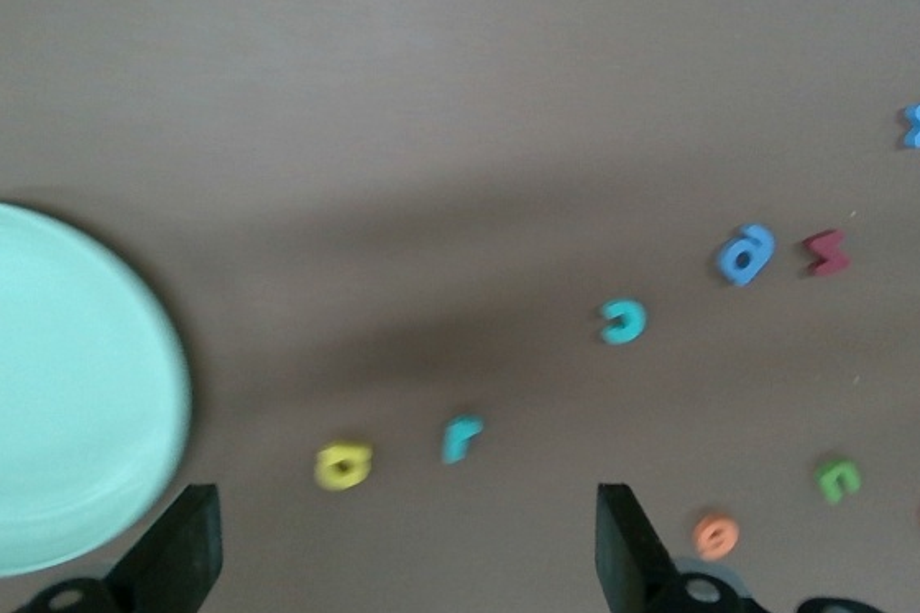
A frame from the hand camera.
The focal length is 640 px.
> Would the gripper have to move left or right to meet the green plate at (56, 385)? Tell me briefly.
Left!
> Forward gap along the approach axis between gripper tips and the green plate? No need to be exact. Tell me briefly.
16 centimeters in the pointing direction.
